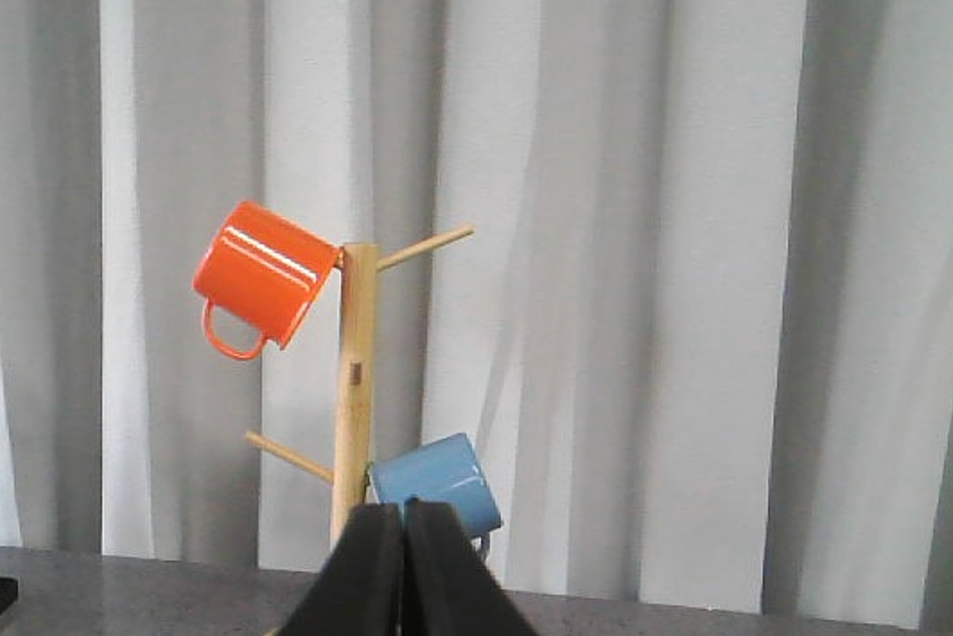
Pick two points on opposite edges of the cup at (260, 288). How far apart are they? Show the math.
True size ≈ 6.4 cm
Endpoints: (205, 257), (303, 313)
Apparent size = √((303 - 205)² + (313 - 257)²) = 113 px
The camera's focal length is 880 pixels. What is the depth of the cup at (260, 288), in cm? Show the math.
Depth = focal length · true size / apparent size = 880 · 6.4 / 113 = 49.8 cm
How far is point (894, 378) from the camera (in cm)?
65.6
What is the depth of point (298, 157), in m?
0.658
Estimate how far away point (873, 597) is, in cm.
69.8
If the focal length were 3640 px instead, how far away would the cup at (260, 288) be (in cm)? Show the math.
Depth = focal length · true size / apparent size = 3640 · 6.4 / 113 = 206.2 cm
